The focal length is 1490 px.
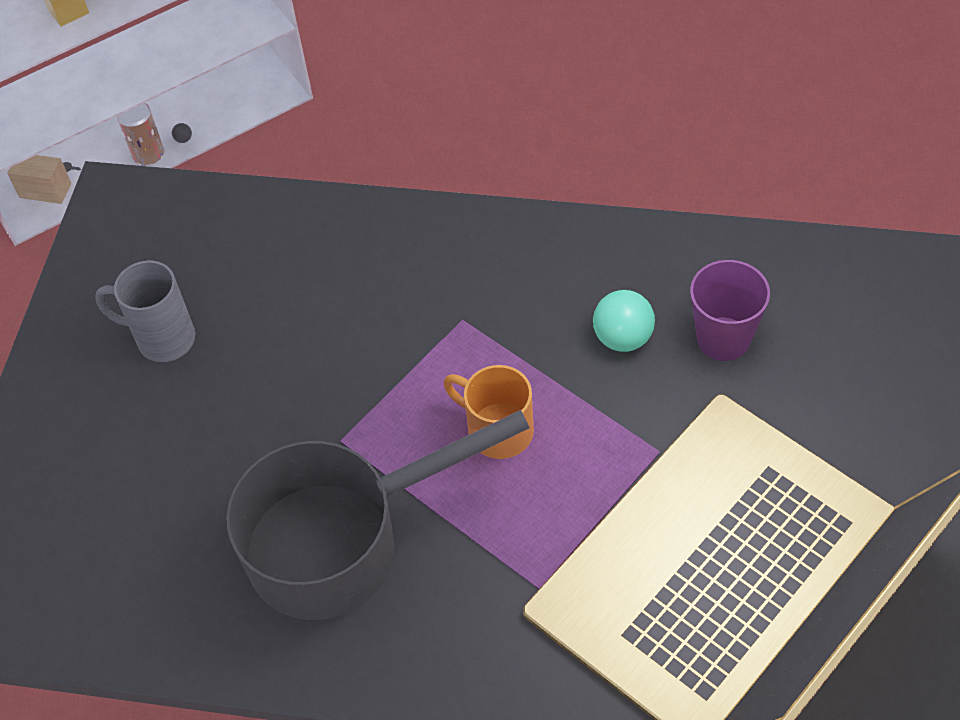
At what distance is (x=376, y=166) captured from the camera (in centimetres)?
292.0

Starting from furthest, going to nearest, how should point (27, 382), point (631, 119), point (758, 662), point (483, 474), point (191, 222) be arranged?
point (631, 119), point (191, 222), point (27, 382), point (483, 474), point (758, 662)

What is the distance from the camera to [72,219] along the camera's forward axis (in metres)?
1.931

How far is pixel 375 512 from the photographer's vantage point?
166.4 centimetres

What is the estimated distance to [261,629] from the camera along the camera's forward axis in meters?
1.599

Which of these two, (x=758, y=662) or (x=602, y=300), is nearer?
(x=758, y=662)

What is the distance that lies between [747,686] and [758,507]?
0.206 m

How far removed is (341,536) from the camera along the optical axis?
165.0 centimetres

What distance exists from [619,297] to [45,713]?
3.987 feet

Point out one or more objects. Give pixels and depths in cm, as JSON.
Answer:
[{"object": "laptop", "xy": [734, 573], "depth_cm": 158.9}, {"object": "pot", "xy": [329, 520], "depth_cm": 166.2}]

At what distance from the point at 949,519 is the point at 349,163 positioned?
1773 millimetres

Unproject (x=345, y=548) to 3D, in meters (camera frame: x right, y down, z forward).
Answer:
(-0.148, 0.208, 1.642)

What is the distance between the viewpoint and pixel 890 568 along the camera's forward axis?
1399mm

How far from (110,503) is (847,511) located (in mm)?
823

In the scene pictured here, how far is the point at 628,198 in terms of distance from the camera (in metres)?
2.839

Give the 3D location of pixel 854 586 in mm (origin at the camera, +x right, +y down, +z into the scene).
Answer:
(370, 224, 1471)

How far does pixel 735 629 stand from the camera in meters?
1.553

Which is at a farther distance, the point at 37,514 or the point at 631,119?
the point at 631,119
